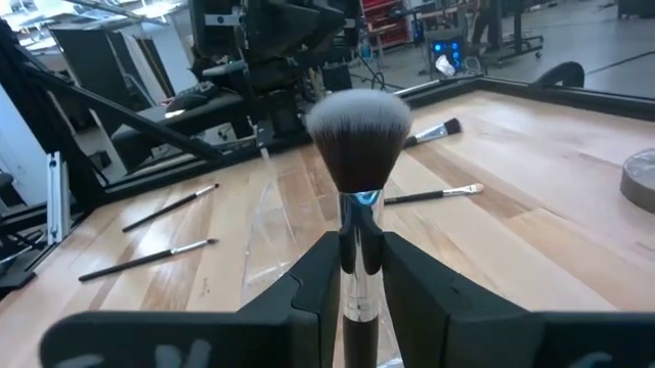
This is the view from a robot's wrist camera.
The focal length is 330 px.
Query: Is pulling the makeup brush at [472, 189] to the right in the photo a way to move it away from the silver ferrule at [360, 284]?
Result: yes
Query: Which should a helper touch first if told to work through the objects from right to left in this photo, the makeup brush at [472, 189] or the silver ferrule at [360, 284]?
Result: the makeup brush
Query: Does reaching the makeup brush at [472, 189] with the camera take a longer move than reaching the silver ferrule at [360, 284]?
Result: yes
